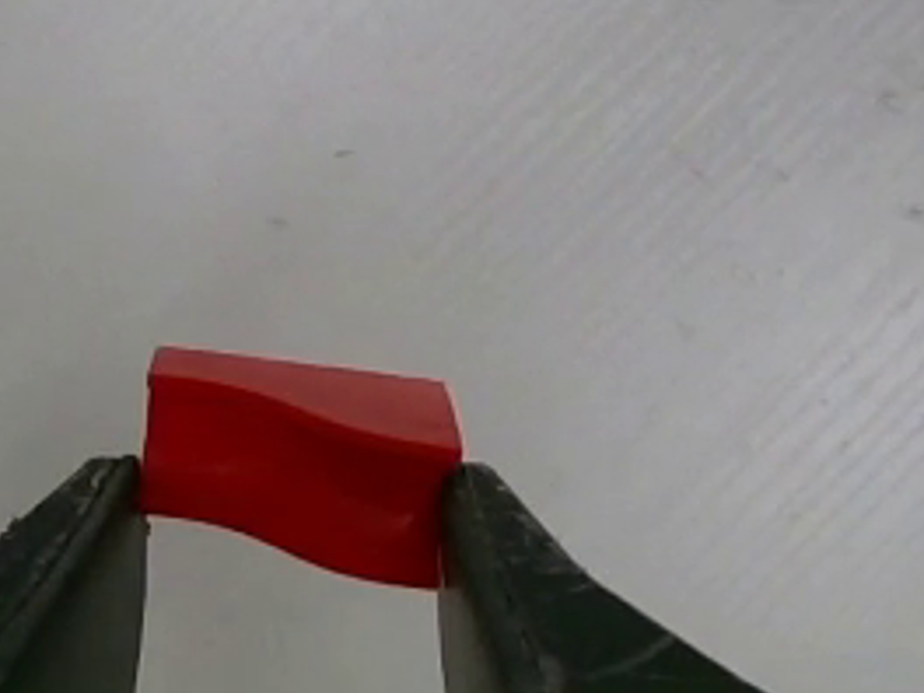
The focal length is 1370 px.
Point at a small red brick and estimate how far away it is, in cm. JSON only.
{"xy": [302, 460], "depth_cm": 13.6}
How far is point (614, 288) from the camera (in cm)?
23.1
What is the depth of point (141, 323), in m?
0.23
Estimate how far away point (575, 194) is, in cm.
22.7
